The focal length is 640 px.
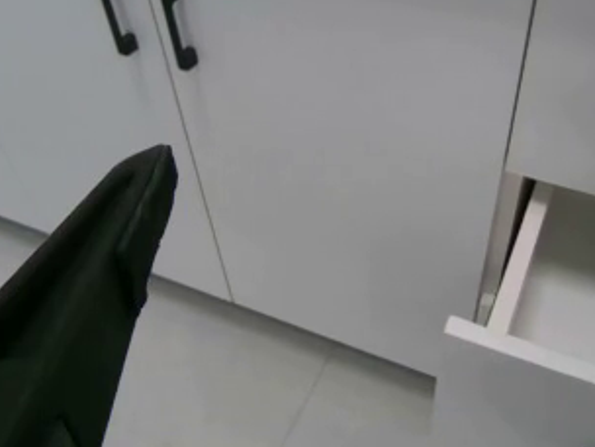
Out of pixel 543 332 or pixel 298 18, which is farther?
pixel 543 332

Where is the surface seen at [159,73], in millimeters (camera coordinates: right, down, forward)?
(-151, -168, 728)

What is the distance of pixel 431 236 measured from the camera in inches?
27.73

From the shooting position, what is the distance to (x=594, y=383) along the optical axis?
1.447ft

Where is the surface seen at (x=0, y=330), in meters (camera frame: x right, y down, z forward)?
(-0.038, 0.014, 0.088)

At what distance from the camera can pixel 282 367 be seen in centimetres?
103.0

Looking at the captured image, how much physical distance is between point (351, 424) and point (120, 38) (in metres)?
0.627

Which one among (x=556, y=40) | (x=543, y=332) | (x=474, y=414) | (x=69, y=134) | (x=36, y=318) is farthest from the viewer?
(x=69, y=134)

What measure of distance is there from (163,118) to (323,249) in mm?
251

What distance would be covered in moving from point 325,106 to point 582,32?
10.36 inches

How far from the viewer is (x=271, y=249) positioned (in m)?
0.865

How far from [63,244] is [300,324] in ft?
2.867

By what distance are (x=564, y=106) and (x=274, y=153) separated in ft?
1.080

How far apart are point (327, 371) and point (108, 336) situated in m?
0.941

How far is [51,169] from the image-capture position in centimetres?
97.7

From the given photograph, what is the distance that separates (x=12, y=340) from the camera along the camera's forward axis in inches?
3.48

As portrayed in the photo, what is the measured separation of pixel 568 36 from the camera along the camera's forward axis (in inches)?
18.81

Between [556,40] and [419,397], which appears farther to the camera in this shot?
[419,397]

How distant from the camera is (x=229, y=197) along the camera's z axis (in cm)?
82.4

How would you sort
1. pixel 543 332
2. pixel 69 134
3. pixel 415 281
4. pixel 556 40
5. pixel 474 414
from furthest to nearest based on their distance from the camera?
pixel 69 134 > pixel 415 281 > pixel 543 332 > pixel 474 414 > pixel 556 40

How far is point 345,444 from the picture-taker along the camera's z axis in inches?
37.38

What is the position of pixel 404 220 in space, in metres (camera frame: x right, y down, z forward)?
(0.121, -0.004, 0.707)

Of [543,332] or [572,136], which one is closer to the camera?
[572,136]
